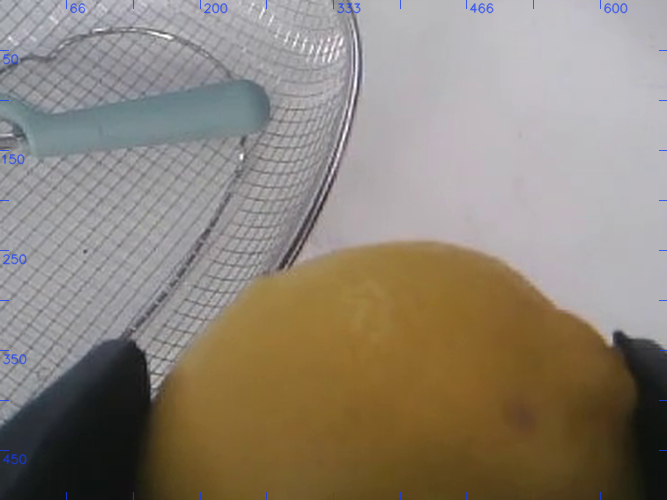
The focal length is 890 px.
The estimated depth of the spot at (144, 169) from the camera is 379 millimeters.
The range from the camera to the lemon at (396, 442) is 93 millimeters.
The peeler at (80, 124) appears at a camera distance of 377 millimeters.
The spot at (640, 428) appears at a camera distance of 108 millimeters.
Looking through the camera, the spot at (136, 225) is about 368 millimeters away.
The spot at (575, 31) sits 444 millimeters from the camera.
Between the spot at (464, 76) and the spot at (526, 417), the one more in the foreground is the spot at (526, 417).
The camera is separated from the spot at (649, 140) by 420 millimeters.
